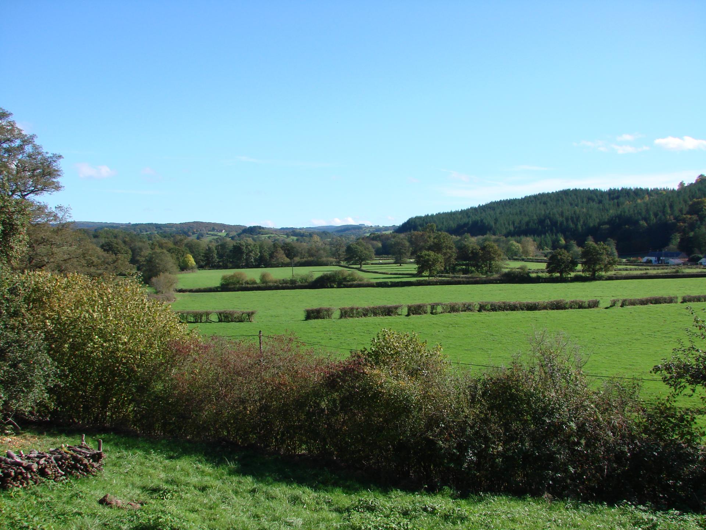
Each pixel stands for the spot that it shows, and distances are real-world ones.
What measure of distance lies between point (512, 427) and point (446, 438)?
173 cm

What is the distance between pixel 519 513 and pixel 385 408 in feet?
13.9

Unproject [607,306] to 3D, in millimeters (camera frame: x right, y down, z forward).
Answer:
(30094, 4852, 51469)

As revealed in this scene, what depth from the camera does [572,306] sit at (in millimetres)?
50500

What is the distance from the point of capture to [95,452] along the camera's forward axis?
409 inches

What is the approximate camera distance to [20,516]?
7.35m

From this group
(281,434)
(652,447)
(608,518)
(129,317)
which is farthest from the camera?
(129,317)

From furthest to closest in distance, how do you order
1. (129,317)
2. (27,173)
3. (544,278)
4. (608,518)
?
(544,278) > (27,173) > (129,317) > (608,518)

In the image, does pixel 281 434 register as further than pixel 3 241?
No

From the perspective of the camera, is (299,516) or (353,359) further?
(353,359)

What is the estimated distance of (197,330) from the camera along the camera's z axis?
1903 cm

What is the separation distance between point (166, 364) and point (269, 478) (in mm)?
5988

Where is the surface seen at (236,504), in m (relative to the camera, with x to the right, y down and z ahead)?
(-2.50, 5.17, 9.38)

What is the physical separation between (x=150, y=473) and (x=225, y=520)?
3.33m

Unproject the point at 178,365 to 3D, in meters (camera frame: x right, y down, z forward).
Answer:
(-5.95, 3.43, 14.87)

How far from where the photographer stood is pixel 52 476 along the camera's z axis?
30.4 ft

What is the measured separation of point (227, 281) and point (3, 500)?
2835 inches

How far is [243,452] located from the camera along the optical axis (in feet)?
43.8

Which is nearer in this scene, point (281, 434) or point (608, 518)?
point (608, 518)

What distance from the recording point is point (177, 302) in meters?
62.1

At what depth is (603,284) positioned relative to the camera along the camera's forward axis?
71188mm

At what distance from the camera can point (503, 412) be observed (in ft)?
38.8

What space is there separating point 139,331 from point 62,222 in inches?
1111
